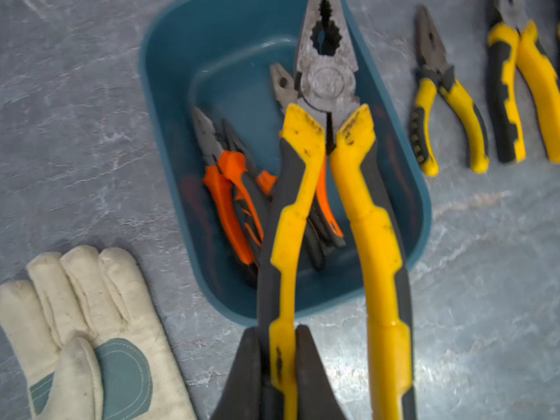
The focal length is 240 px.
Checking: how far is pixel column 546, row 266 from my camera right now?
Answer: approx. 21.4 cm
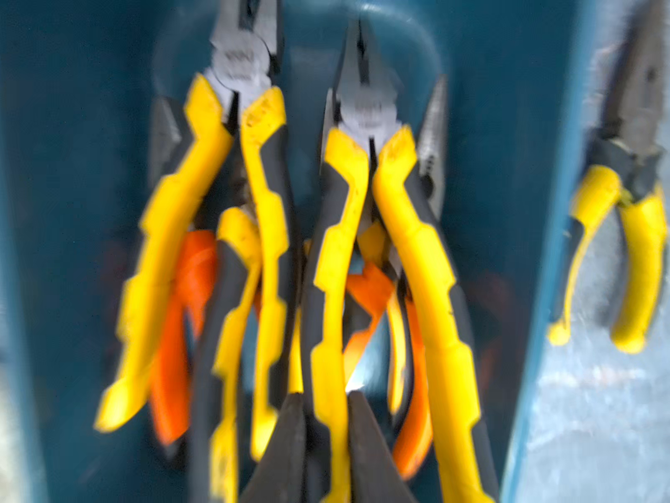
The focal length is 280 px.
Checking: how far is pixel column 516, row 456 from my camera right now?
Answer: approx. 9.6 cm
